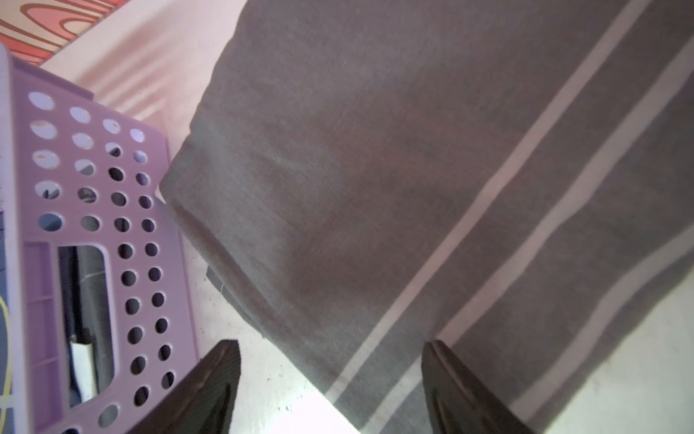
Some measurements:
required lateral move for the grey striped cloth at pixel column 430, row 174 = right
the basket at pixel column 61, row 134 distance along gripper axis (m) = 0.06
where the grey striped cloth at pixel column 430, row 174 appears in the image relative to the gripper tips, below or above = above
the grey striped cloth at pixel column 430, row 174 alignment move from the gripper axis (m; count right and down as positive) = [0.04, -0.06]
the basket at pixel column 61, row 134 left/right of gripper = left
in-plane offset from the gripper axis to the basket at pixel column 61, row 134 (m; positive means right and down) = [-0.14, -0.07]
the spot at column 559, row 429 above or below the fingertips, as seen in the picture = below
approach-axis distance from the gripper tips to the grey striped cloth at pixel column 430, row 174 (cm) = 4
